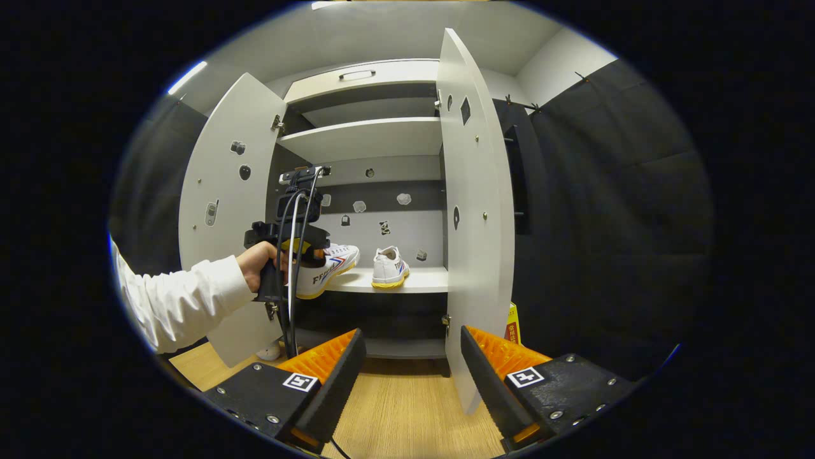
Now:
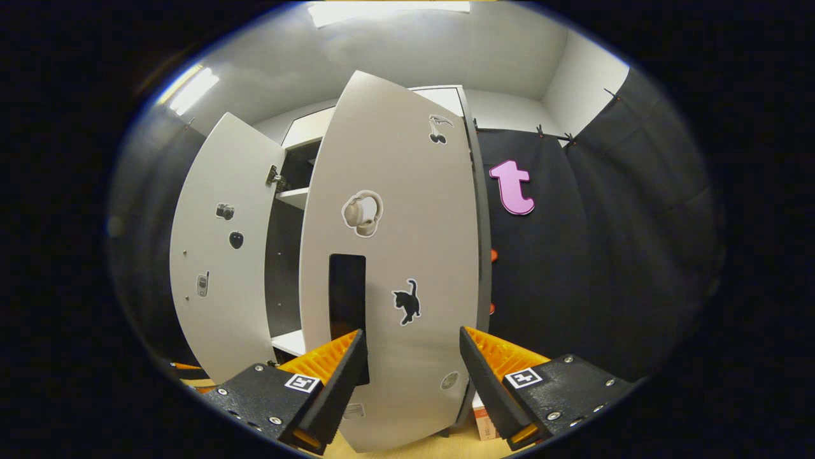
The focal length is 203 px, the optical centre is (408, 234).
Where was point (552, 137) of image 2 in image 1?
[519, 105]
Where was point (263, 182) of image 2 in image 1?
[269, 127]
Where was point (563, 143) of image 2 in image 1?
[529, 111]
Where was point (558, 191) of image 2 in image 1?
[522, 149]
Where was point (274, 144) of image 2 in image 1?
[278, 98]
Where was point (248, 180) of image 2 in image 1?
[257, 125]
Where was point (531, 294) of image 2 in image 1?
hidden
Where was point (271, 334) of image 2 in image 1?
hidden
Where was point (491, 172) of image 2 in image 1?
hidden
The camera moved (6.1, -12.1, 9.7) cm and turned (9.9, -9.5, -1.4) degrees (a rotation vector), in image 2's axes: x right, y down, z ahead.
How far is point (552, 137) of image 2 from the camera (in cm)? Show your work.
Same point in image 1: (519, 105)
Lens distortion: too large to triangulate
Depth by eye ~ 80.3 cm
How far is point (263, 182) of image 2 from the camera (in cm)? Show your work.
Same point in image 1: (269, 127)
Lens distortion: too large to triangulate
Depth by eye ~ 40.4 cm
